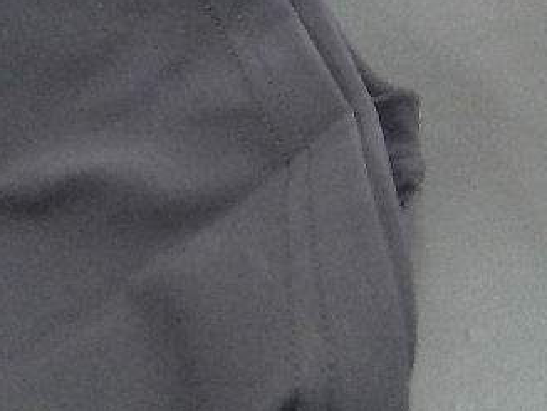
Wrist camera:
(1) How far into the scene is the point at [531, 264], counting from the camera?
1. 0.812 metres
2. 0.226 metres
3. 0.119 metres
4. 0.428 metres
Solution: 2
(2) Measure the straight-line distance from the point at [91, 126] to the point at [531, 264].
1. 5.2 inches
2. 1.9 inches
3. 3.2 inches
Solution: 1
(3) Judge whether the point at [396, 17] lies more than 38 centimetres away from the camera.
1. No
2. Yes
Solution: 1
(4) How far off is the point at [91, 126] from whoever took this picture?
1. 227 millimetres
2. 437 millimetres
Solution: 1
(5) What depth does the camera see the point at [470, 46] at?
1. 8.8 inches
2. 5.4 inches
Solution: 1
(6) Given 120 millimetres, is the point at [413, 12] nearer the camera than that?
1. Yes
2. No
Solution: 2
